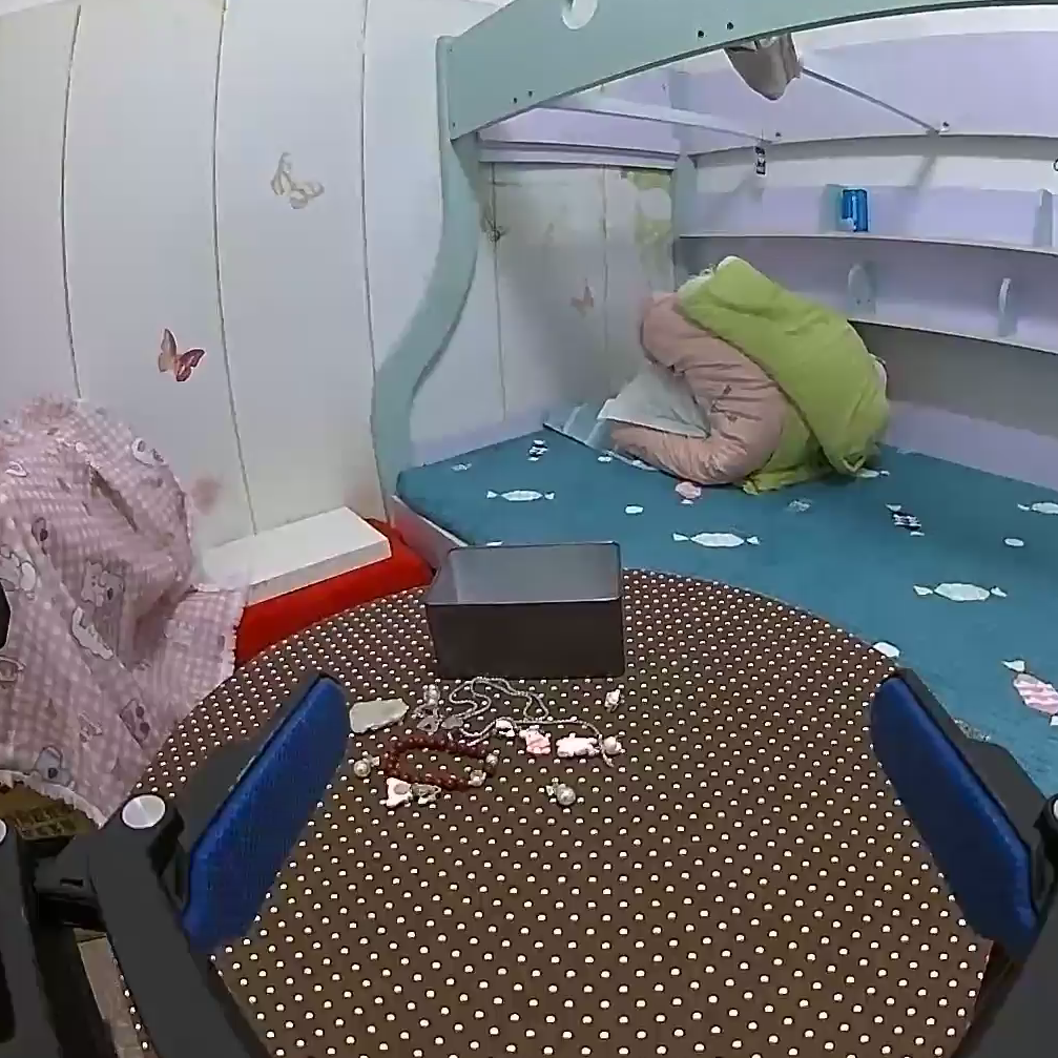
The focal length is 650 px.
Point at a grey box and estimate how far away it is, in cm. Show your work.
Location: (502, 608)
Edge pixels: (427, 616), (622, 609)
Size in the image = √((622 - 427)² + (616 - 609)²) = 195 px
Real size ≈ 14.2 cm
Depth = focal length × real size / size in the image = 650 × 14.2 / 195 = 47.3 cm
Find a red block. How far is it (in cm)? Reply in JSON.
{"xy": [281, 618], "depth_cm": 127.2}
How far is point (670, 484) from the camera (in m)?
1.614
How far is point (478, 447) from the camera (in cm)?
190.4
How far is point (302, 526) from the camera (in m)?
1.556
